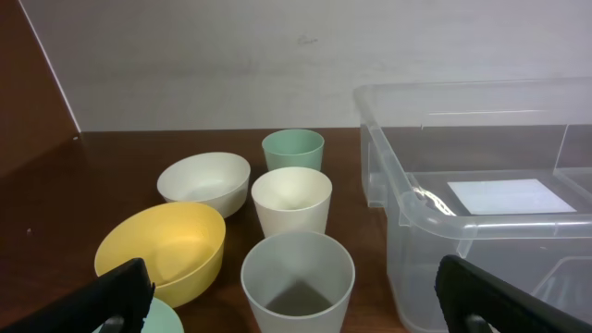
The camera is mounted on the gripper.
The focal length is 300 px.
**I'm trying to figure out which is closer to the gripper's fingertips, the container located at (x=477, y=147) or the green cup located at (x=292, y=146). Which is it?**
the green cup

**If the gripper stays where it is, which is farther from its fingertips, the bowl located at (x=171, y=235) or the white cup located at (x=290, y=192)?**
the bowl

